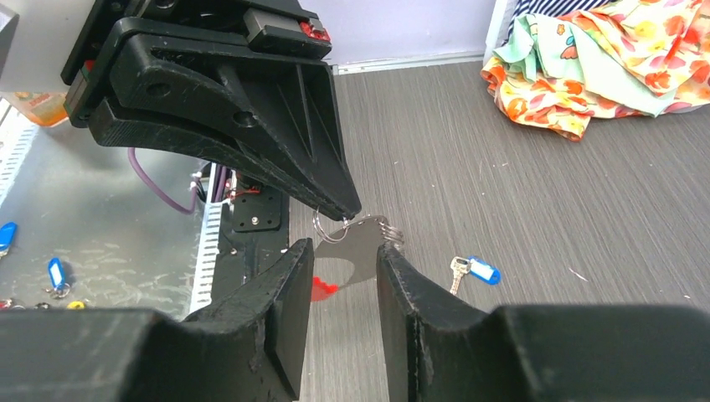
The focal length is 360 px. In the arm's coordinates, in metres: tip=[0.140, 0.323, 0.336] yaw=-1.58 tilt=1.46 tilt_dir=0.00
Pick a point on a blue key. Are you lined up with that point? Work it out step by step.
Blue key: at (475, 270)
Going straight down, the gripper lands at: (356, 373)
Offset right in the picture: about 0.156 m
Offset up in the picture: about 0.121 m
Picture right, in the arm's axes = (cos(yaw), sin(yaw)) = (cos(-1.58), sin(-1.58)) = (-0.009, -1.000)
Picture up, in the arm's axes = (-sin(yaw), cos(yaw)) = (1.000, -0.009)
Move = offset right * picture right + offset up * picture up = 0.156 * (-0.009, -1.000) + 0.121 * (1.000, -0.009) = (0.120, -0.157) m
New position = tip + move = (0.140, 0.323) + (0.120, -0.157) = (0.260, 0.166) m
Distance to move = sqrt(0.120^2 + (-0.157)^2) = 0.198 m
Lined up (within 0.02 m)? 0.198 >= 0.02, so no
